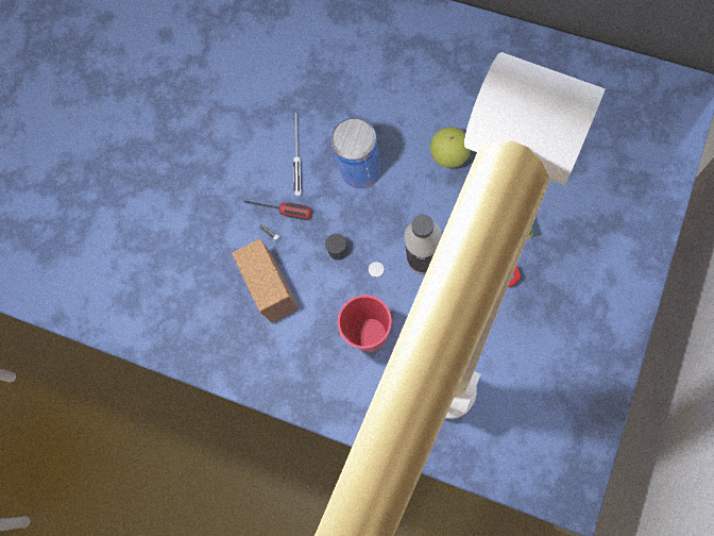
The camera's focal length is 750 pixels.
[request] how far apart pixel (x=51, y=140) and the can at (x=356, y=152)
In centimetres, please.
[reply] 54.8
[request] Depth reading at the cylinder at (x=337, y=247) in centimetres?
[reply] 113.4
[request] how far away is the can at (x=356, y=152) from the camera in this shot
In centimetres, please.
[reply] 107.9
